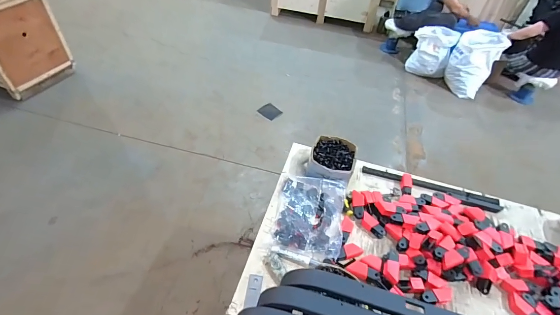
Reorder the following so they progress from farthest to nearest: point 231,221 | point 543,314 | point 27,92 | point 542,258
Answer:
point 27,92 → point 231,221 → point 542,258 → point 543,314

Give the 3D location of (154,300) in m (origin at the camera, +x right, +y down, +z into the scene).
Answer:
(-0.573, 0.651, 1.368)

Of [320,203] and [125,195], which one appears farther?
[125,195]

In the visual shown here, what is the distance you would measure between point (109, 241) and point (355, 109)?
2.085 metres

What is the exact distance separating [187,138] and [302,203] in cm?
139.2

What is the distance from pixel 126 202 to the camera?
1.777 m

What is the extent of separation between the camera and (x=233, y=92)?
2.454 metres

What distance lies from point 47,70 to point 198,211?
1621 millimetres

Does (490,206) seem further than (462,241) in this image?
Yes

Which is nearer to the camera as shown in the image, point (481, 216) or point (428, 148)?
point (481, 216)

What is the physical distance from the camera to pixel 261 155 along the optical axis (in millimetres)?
2114

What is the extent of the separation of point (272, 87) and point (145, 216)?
57.33 inches

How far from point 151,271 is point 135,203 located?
0.482 meters

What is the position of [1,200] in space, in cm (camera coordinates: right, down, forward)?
(-150.0, 23.4, 161.7)

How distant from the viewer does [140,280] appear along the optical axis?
143.1 centimetres

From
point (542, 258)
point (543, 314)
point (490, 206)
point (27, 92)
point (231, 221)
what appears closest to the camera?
point (543, 314)

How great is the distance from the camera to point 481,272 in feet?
2.501

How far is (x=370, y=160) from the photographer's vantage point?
7.461ft

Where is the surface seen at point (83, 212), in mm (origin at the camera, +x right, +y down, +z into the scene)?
(-1113, 312, 1698)

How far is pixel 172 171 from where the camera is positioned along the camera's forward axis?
1881 mm

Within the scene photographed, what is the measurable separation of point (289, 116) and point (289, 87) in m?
0.351

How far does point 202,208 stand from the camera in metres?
1.790

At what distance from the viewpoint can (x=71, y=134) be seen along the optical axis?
71.76 inches
